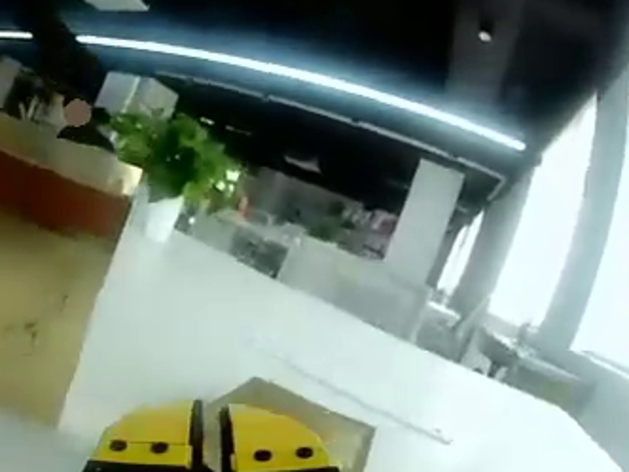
> Determine whether the point at <370, 48> is positioned at a distance of less than 200 centimetres from the camera.
A: Yes
B: No
B
> Tell me the distance from the viewpoint to the point at <196, 453>.
A: 8.1 centimetres
B: 4.4 centimetres
A
> Which of the point at <36, 198> and the point at <395, 48> is at the greater distance from the camera?
A: the point at <395, 48>
B: the point at <36, 198>
A
> If I'm looking through this camera, how far away is the point at <118, 313>?
A: 80.3 centimetres
B: 41.6 centimetres
B
